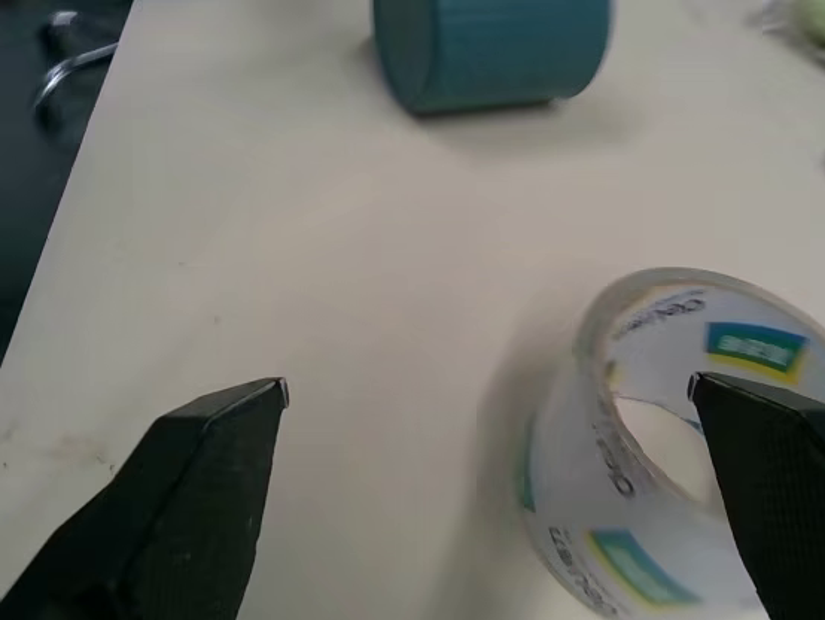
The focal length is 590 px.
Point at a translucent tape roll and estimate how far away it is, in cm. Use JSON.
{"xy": [454, 55], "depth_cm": 25.5}
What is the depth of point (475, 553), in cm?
16.4
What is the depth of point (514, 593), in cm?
16.0
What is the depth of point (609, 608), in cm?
15.6
